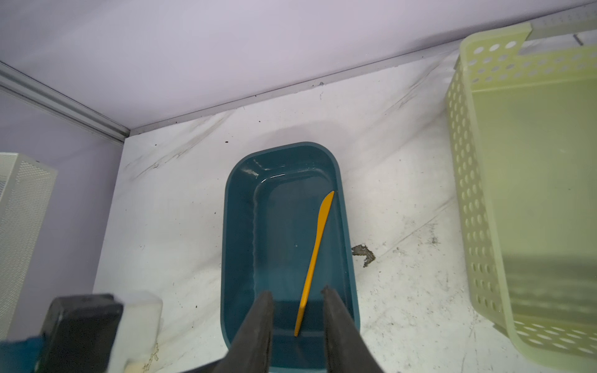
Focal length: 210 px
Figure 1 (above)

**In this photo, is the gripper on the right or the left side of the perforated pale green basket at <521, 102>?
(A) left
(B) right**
(A) left

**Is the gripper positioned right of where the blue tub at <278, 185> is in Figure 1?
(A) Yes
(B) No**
(A) Yes

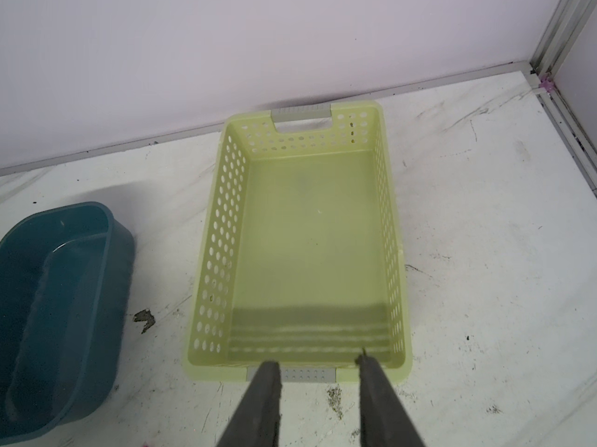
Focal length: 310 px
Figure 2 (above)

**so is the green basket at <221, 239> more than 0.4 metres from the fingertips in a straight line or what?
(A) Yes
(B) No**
(B) No

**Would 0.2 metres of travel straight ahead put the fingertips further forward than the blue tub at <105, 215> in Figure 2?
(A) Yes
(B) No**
(B) No

